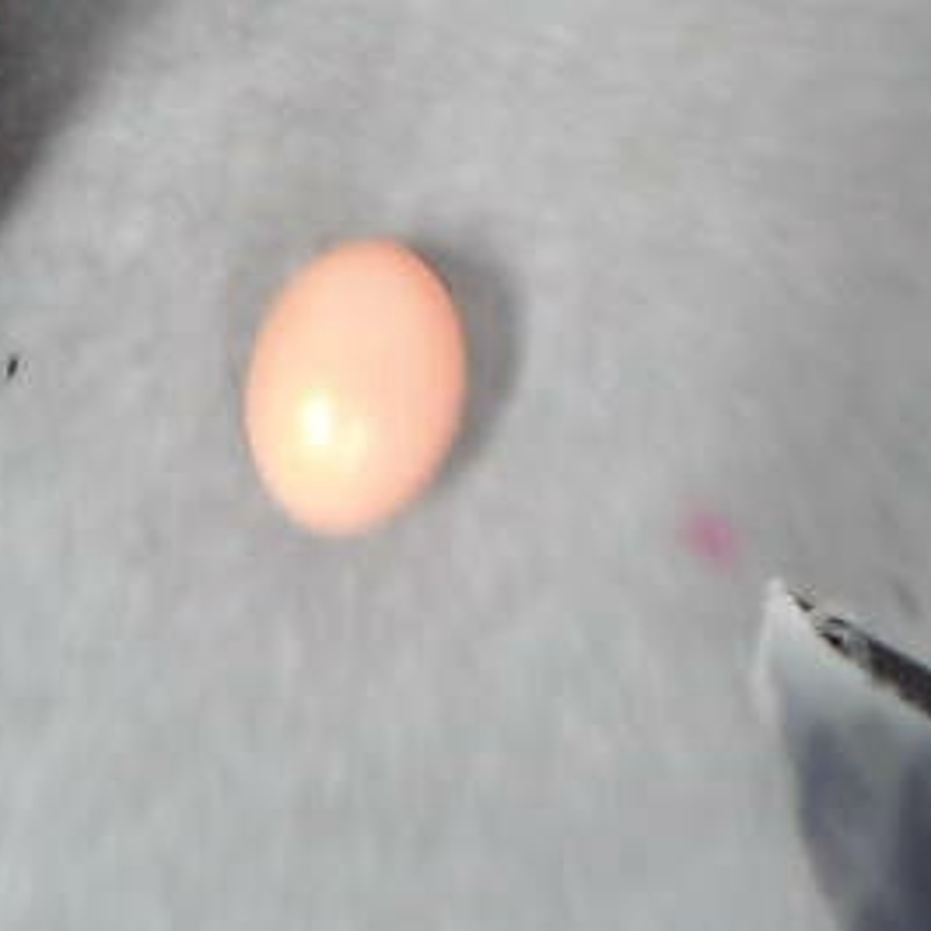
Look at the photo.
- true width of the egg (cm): 4.4
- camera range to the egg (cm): 30.3
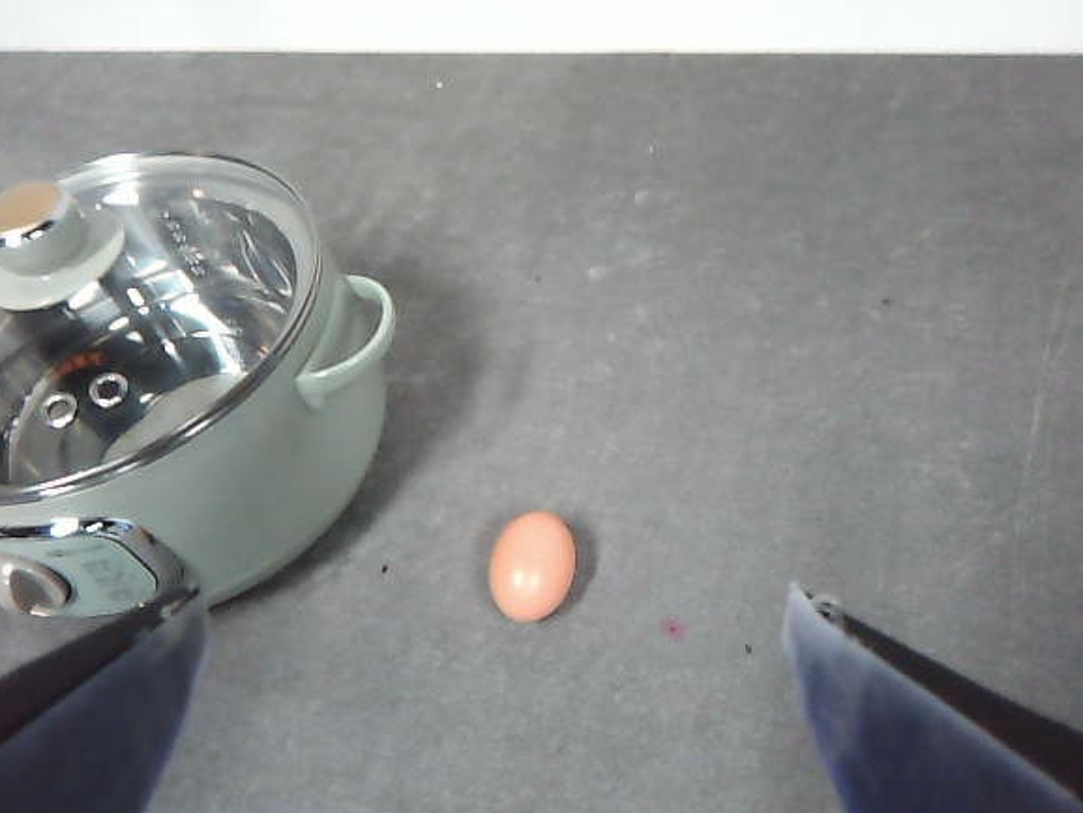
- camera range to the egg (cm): 41.0
